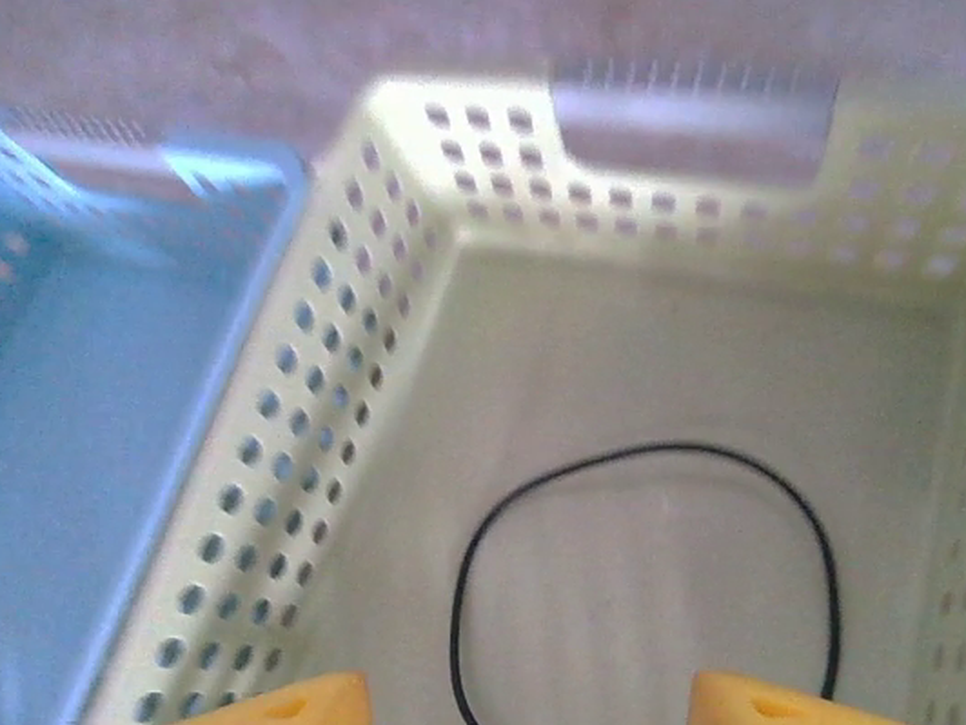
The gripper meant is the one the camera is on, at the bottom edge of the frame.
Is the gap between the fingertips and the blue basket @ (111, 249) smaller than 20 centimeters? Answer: no
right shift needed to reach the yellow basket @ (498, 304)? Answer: no
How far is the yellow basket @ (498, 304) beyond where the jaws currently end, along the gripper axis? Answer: 0.208 meters
